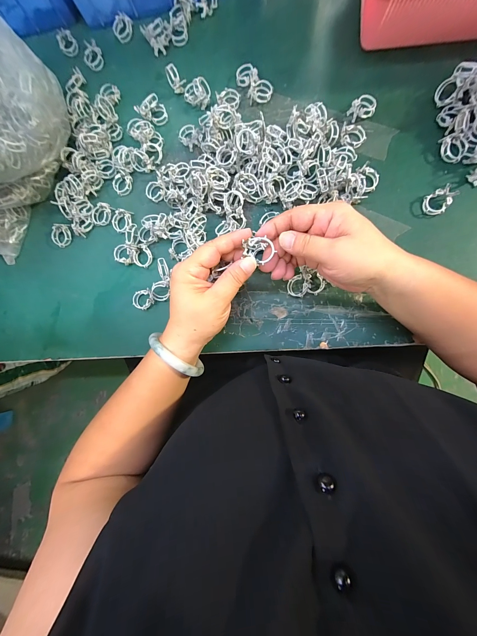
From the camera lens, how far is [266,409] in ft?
0.633

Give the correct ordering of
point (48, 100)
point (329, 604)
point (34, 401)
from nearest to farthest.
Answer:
point (329, 604)
point (48, 100)
point (34, 401)

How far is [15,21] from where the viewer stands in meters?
0.363

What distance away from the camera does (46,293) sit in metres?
0.343

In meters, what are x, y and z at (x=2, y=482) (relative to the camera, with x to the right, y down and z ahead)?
(-1.047, 0.730, 1.041)

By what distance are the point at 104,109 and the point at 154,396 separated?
0.397 m

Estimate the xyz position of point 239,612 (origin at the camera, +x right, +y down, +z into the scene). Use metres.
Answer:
(0.001, 0.144, 0.115)

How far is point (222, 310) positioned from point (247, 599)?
18.0 cm

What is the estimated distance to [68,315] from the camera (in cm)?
33.4

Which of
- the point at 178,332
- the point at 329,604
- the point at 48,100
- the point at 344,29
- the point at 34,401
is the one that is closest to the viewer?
the point at 329,604

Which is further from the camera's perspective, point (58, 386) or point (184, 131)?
point (58, 386)

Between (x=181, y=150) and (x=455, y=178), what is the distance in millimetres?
356

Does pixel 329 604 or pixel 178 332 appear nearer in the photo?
pixel 329 604

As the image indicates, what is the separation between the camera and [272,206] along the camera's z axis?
0.314m

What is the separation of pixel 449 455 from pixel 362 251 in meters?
0.151

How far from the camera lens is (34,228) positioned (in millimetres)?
354

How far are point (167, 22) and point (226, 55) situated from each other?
0.099 m

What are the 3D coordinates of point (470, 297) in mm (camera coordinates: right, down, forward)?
(204, -18, 207)

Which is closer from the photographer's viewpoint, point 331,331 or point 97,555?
point 97,555

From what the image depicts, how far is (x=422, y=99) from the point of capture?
0.296 meters

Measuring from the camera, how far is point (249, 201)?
1.025ft

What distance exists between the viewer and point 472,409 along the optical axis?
0.181m

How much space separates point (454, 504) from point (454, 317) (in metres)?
0.148
